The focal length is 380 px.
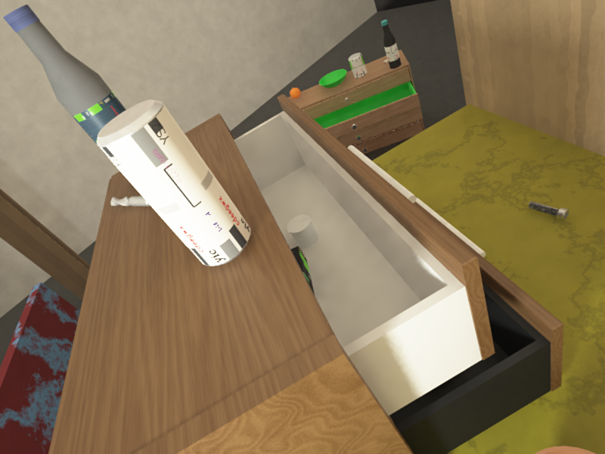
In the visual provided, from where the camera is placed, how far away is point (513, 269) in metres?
0.56

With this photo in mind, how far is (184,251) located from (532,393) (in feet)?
1.30

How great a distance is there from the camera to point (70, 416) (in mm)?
269

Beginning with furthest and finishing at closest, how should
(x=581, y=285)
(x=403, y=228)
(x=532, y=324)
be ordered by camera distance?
(x=581, y=285) → (x=532, y=324) → (x=403, y=228)

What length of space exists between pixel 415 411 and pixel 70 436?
1.199 feet

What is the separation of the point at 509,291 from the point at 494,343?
5.15 inches

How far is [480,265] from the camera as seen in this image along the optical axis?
0.41m

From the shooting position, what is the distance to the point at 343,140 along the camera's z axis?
6.769 feet

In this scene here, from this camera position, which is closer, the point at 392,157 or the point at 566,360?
the point at 566,360

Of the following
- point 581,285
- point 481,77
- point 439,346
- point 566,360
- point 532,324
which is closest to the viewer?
point 439,346

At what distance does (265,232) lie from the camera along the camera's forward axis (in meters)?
0.33

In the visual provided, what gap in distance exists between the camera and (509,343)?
0.43 meters

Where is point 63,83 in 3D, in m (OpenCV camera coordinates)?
(-0.288, -0.172, 0.451)

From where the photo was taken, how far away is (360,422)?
0.865ft

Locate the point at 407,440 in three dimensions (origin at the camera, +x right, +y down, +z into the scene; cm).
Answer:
(10.2, 20.7, 36.4)

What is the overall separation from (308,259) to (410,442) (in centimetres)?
23.5

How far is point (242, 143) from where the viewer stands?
624 millimetres

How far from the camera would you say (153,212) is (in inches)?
17.84

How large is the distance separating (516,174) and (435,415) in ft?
1.65

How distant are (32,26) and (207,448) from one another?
48.0cm

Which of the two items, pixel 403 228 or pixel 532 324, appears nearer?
pixel 403 228

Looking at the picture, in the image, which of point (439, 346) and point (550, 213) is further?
point (550, 213)

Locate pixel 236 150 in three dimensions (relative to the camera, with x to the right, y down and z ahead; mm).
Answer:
(-85, -99, 484)
